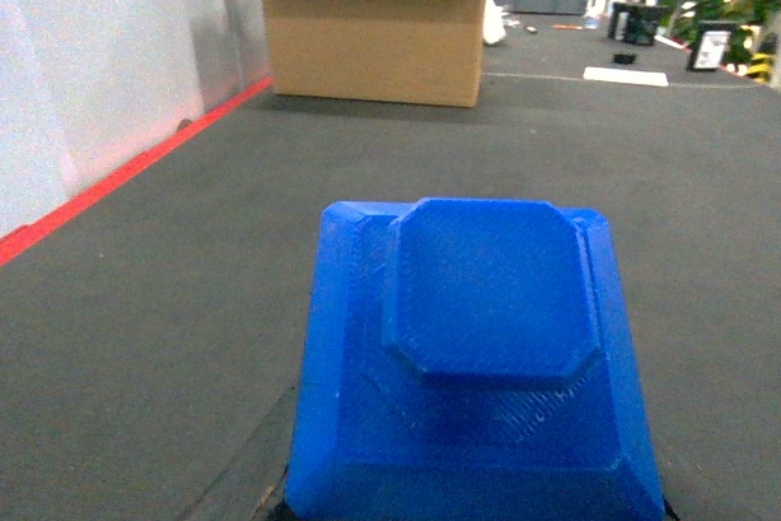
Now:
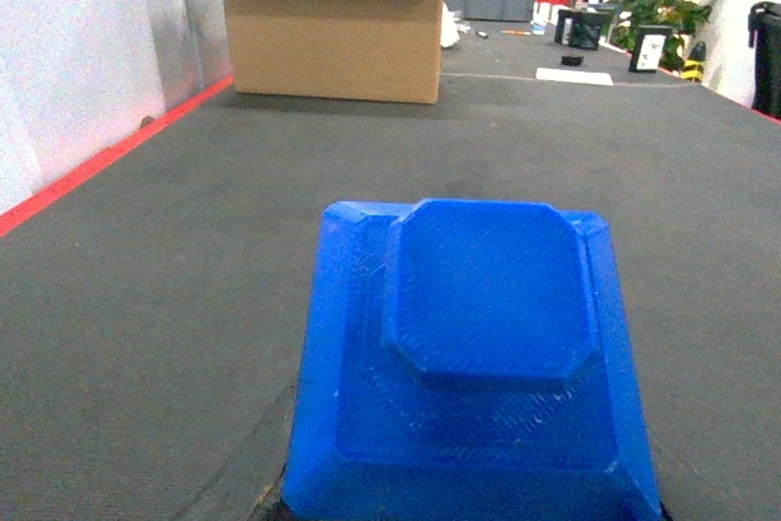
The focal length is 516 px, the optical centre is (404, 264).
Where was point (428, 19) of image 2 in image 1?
[467, 20]
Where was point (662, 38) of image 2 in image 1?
[725, 34]
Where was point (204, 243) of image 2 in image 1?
[224, 257]
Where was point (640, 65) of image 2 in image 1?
[699, 64]
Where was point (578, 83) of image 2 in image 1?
[629, 84]
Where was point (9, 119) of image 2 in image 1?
[47, 126]
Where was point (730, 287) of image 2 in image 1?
out of view
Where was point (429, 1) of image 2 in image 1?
[469, 2]
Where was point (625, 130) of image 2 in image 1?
[676, 138]
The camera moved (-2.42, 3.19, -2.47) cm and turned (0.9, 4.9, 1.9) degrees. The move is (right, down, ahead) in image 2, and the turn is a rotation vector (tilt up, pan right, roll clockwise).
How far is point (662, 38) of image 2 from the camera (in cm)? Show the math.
Match in image 1: (725, 34)
Lens distortion: small
Corrected for the turn = (725, 34) rotated by (-0.9, -4.9, -1.9) degrees = (658, 45)
Shift in y = 45 - 38 = 7 px, too small to triangulate
Estimated depth ~ 156.4 cm
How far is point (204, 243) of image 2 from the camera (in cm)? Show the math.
Match in image 1: (224, 257)
Lens distortion: small
Corrected for the turn = (224, 257) rotated by (-0.9, -4.9, -1.9) degrees = (173, 272)
Shift in x = 173 - 204 = -31 px
Pixels from centre = 173 - 404 = -231 px
Depth = (focal length * move right - pixels from centre * move ahead) / shift = (516 * (-2.42) - (-231) * (-2.47)) / (-31) = (-1248.72 - 570.57) / (-31) = -1819.29 / (-31) = 58.7 cm
